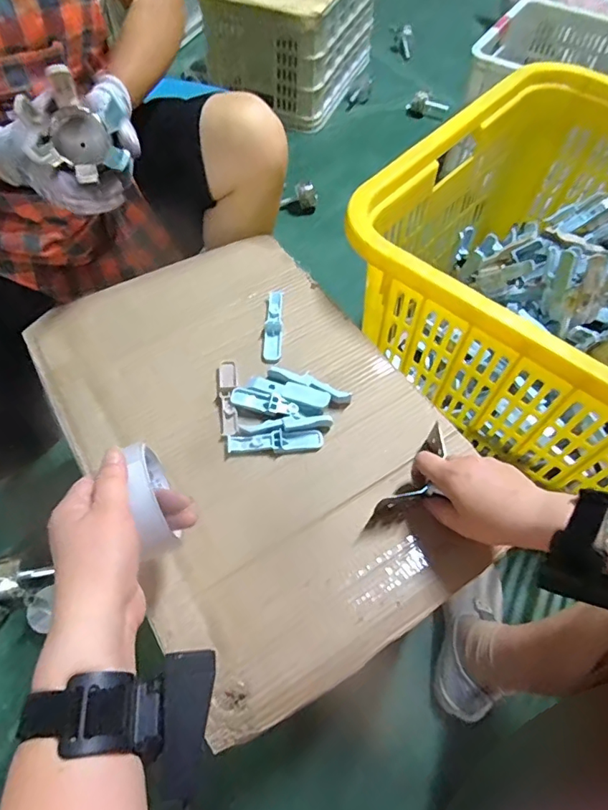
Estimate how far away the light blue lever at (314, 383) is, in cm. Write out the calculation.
Opposite edges: (271, 368), (349, 403)
Actual size ≈ 9.7 cm
Size in the image = √((349 - 271)² + (403 - 368)²) = 85 px
Focal length ≈ 480 px
Distance = focal length × actual size / size in the image = 480 × 9.7 / 85 = 54.8 cm
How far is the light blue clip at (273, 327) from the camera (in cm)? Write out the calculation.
Opposite edges: (275, 290), (271, 364)
Actual size ≈ 9.0 cm
Size in the image = √((275 - 271)² + (364 - 290)²) = 74 px
Distance = focal length × actual size / size in the image = 480 × 9.0 / 74 = 58.4 cm
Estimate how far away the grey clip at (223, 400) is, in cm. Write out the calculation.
Opposite edges: (227, 361), (228, 437)
Actual size ≈ 8.4 cm
Size in the image = √((228 - 227)² + (437 - 361)²) = 76 px
Distance = focal length × actual size / size in the image = 480 × 8.4 / 76 = 53.1 cm
